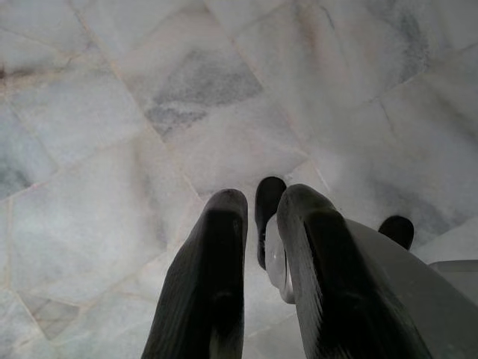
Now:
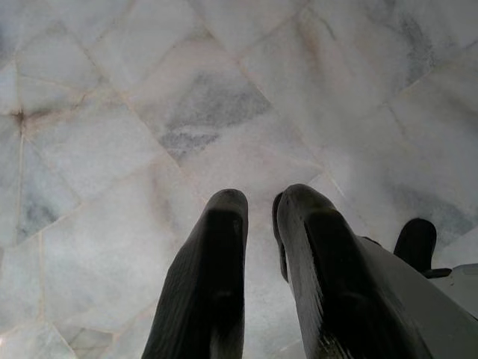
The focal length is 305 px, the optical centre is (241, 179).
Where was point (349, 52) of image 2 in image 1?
[346, 43]
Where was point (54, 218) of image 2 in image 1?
[28, 183]
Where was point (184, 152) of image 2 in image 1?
[170, 128]
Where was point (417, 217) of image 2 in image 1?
[397, 214]
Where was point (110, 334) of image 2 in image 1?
[77, 307]
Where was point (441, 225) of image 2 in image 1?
[419, 224]
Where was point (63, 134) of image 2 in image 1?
[44, 97]
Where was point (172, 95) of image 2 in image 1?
[163, 68]
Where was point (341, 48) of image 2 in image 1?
[339, 38]
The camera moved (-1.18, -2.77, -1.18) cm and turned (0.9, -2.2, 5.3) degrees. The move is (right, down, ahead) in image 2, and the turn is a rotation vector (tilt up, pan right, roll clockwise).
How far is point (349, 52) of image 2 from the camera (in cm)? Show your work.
In image 1: (346, 43)
Lens distortion: small
Corrected for the turn = (346, 43) rotated by (-0.9, 2.2, -5.3) degrees = (345, 37)
Disparity in y = 37 - 52 = -15 px
Pixels from centre = 37 - 179 = -142 px
Depth = (focal length * move down - pixels from centre * move ahead) / disparity = (305 * (-2.77) - (-142) * (-1.18)) / (-15) = (-844.85 - 167.56) / (-15) = -1012.41 / (-15) = 67.5 cm
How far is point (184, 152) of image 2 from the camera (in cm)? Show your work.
In image 1: (170, 128)
Lens distortion: small
Corrected for the turn = (170, 128) rotated by (-0.9, 2.2, -5.3) degrees = (178, 139)
Disparity in y = 139 - 152 = -13 px
Pixels from centre = 139 - 179 = -40 px
Depth = (focal length * move down - pixels from centre * move ahead) / disparity = (305 * (-2.77) - (-40) * (-1.18)) / (-13) = (-844.85 - 47.2) / (-13) = -892.05 / (-13) = 68.6 cm
